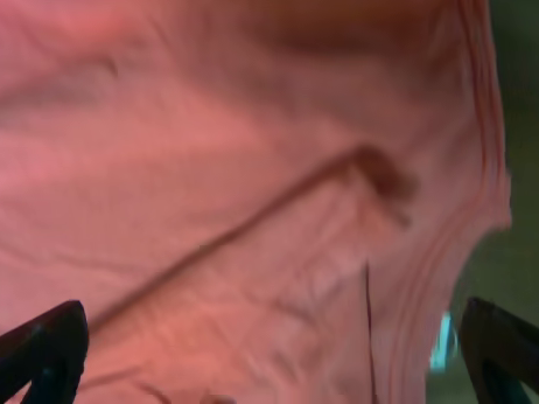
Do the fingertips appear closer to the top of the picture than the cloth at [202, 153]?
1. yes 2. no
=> 2
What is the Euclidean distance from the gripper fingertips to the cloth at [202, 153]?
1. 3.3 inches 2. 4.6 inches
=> 2
